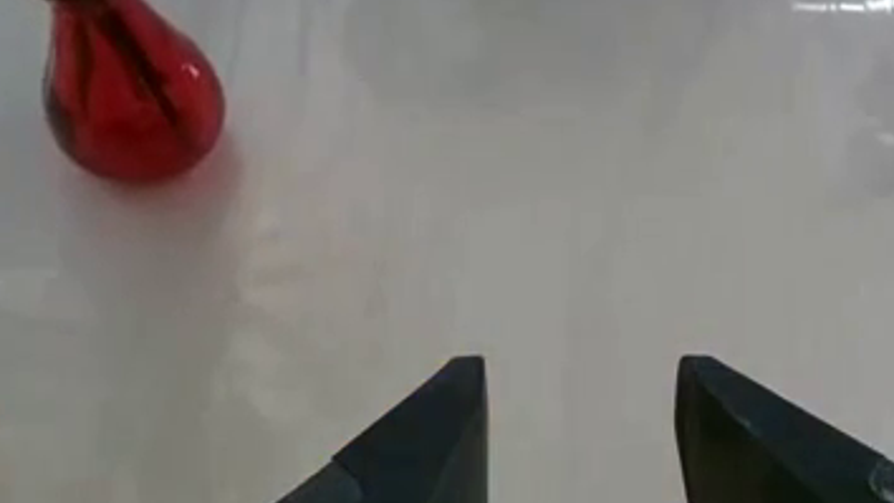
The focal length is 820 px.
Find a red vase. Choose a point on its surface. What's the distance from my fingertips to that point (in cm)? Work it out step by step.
Where the fingertips would meet: pixel (583, 399), depth ≈ 11.0 cm
Red vase: pixel (127, 94), depth ≈ 31.3 cm
Ahead = object depth - fingertip depth = 31.3 - 11.0 = 20.3 cm
Right of the fingertips ≈ -15.6 cm
Down from the fingertips ≈ -8.1 cm
Straight-line distance = √(ahead² + right² + down²) = √(20.3² + (-15.6)² + (-8.1)²) = 26.9 cm
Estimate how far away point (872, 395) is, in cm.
34.2
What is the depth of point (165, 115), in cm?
32.5
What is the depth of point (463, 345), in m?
0.329
